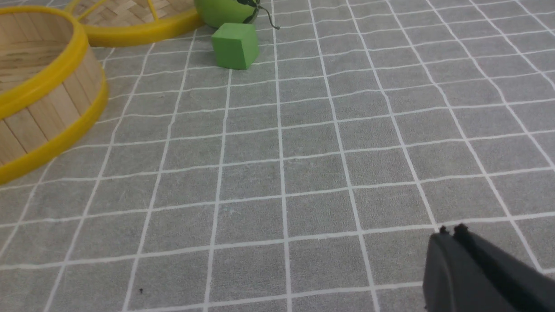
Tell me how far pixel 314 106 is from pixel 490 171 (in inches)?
6.09

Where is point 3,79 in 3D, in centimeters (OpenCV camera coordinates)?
(-27.1, -7.6, 41.9)

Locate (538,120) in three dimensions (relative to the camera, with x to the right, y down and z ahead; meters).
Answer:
(0.210, -0.029, 0.326)

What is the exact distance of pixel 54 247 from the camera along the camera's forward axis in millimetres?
284

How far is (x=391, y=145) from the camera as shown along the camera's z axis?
32.2cm

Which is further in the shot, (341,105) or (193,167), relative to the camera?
(341,105)

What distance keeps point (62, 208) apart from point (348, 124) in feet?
0.763

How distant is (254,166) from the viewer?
32.1cm

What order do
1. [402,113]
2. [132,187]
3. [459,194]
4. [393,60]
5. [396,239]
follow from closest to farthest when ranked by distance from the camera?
[396,239], [459,194], [132,187], [402,113], [393,60]

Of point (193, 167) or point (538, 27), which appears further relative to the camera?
point (538, 27)

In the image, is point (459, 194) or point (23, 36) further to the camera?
point (23, 36)

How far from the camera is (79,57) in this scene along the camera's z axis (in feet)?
1.225

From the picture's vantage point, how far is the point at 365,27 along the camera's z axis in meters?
0.474

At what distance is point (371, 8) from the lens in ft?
1.662

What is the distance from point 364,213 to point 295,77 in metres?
0.186

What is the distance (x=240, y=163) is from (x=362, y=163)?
9.5 cm

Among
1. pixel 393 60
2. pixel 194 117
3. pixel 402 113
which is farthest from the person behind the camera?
pixel 393 60

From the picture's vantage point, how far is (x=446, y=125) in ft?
1.092

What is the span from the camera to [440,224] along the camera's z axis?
0.261m

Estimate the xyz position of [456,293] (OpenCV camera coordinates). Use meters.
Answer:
(0.036, 0.028, 0.082)

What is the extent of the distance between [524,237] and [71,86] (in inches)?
14.32

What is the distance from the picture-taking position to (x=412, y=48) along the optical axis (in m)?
0.430

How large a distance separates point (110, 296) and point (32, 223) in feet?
0.327
